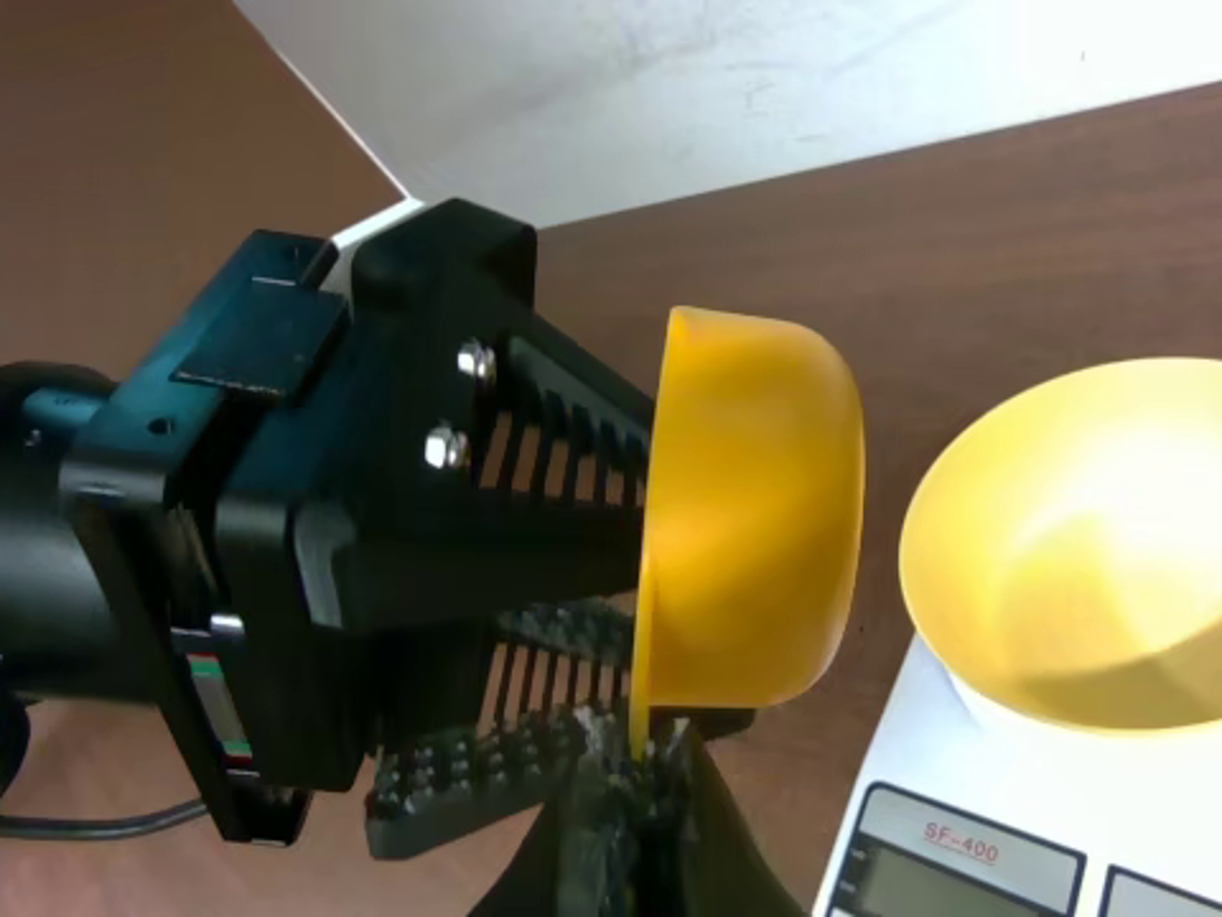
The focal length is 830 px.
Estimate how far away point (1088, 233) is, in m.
0.426
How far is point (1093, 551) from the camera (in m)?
0.264
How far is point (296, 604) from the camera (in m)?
0.107
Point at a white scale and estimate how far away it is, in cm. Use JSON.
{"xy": [1006, 826], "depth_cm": 24.6}
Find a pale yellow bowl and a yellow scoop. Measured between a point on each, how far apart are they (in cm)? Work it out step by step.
Pale yellow bowl: at (1159, 523), depth ~ 25.7 cm
Yellow scoop: at (752, 518), depth ~ 9.6 cm
Difference in the image plane ~ 14.8 cm
Depth difference = 25.7 - 9.6 = 16.1 cm
Distance = sqrt(difference in the image plane**2 + depth difference**2) = sqrt(14.8**2 + 16.1**2) = 21.9 cm
